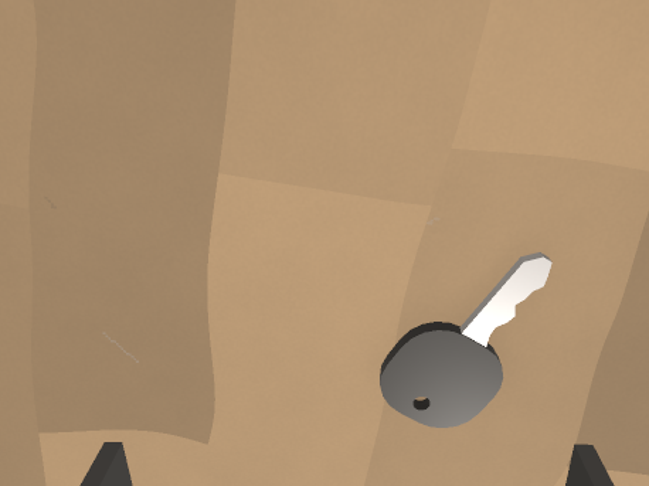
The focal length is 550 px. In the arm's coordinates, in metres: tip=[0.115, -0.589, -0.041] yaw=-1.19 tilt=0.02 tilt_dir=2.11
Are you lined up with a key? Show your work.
Key: pixel (456, 354)
Spot straight below the gripper: (352, 353)
Gap right in the image ~ 0.024 m
Gap up in the image ~ 0.002 m
Image right, in the arm's axes = (cos(yaw), sin(yaw)) = (cos(-1.19), sin(-1.19)) = (0.372, -0.928)
Image up, in the arm's axes = (-sin(yaw), cos(yaw)) = (0.928, 0.372)
Move = gap right * image right + gap up * image up = 0.024 * (0.372, -0.928) + 0.002 * (0.928, 0.372) = (0.011, -0.022) m
Target = tip + move = (0.115, -0.589) + (0.011, -0.022) = (0.126, -0.611) m
Distance to move = sqrt(0.011**2 + (-0.022)**2) = 0.025 m
Lined up (within 0.02 m)? 0.025 >= 0.02, so no
